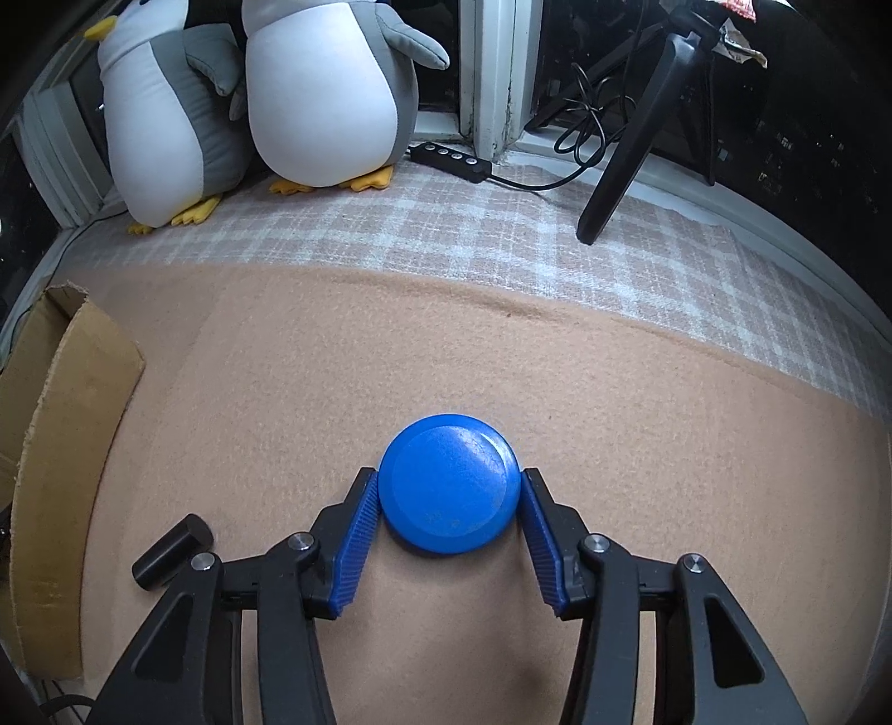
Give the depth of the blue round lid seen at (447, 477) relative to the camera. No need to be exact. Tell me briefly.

Looking through the camera, the blue round lid seen at (447, 477) is about 0.11 m away.

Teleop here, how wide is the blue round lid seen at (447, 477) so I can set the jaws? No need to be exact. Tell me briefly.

The blue round lid seen at (447, 477) is approximately 0.05 m in width.

